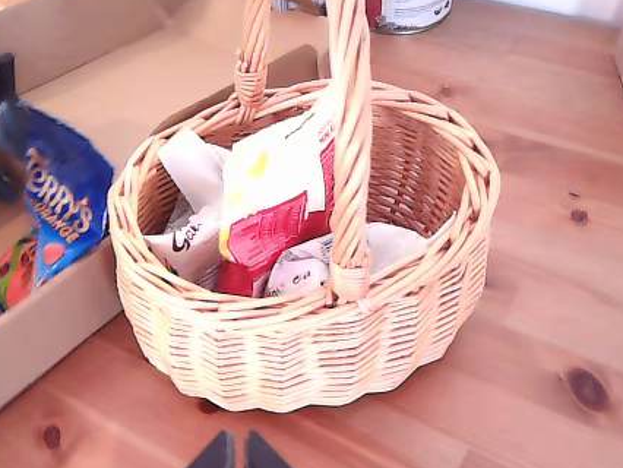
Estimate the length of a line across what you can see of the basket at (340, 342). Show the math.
Physical size ≈ 20.3 cm
Edges: (182, 123), (476, 304)
Size in pixels = √((476 - 182)² + (304 - 123)²) = 345 px
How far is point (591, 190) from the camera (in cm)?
50.2
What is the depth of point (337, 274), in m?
0.30
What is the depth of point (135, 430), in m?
0.42
